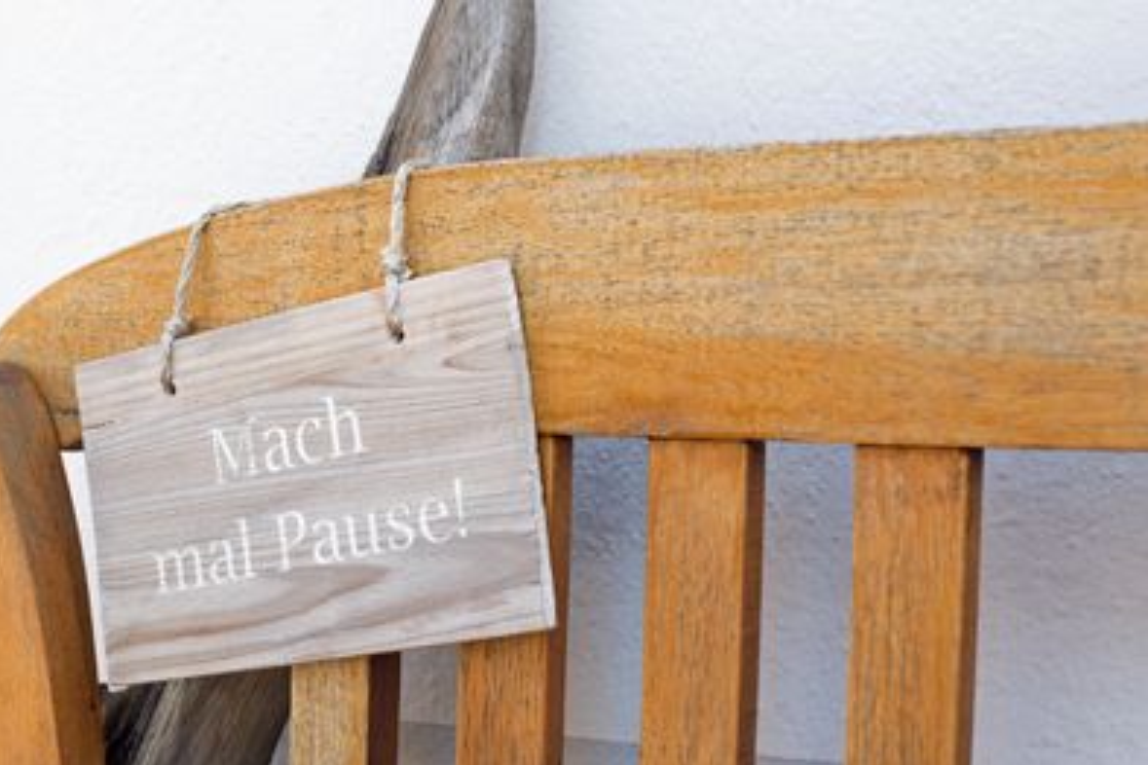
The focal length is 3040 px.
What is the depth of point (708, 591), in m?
1.246
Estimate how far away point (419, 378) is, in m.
1.284
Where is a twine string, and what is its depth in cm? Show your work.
Position in the image: (182, 293)
Edges: (165, 392), (214, 205)
Apparent span = √((214 - 165)² + (392 - 205)²) = 193 px
Physical span ≈ 8.6 cm
Distance = focal length × physical span / apparent span = 3040 × 8.6 / 193 = 135.5 cm
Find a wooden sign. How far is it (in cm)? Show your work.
Position in the image: (319, 486)
Edges: (103, 550), (530, 421)
Apparent span = √((530 - 103)² + (550 - 421)²) = 446 px
Physical span ≈ 19.2 cm
Distance = focal length × physical span / apparent span = 3040 × 19.2 / 446 = 130.9 cm
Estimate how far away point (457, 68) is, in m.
1.431
